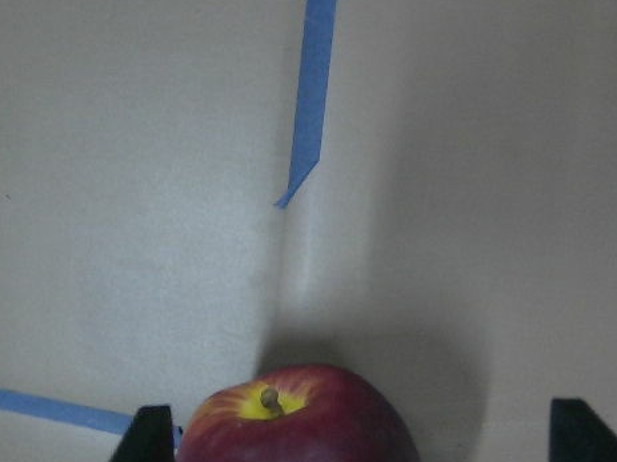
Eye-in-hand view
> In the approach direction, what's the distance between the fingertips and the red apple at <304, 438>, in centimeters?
Roughly 1.6 cm.
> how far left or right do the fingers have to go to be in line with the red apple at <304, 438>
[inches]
0.5 in to the left.
